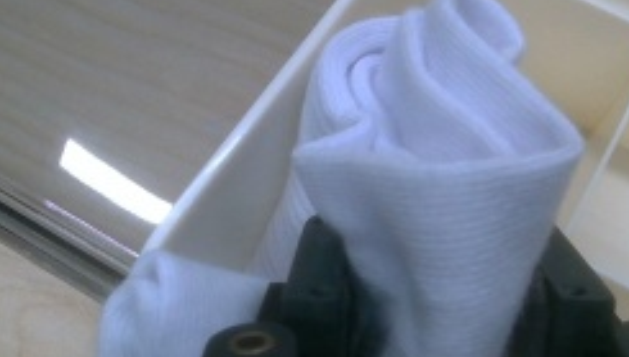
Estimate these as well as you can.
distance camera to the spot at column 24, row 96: 0.197m
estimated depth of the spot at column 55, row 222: 0.178m
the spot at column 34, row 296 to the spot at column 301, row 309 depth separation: 0.098m
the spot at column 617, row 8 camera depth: 0.186m
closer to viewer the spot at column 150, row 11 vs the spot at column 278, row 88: the spot at column 278, row 88
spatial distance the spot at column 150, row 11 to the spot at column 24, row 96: 0.050m
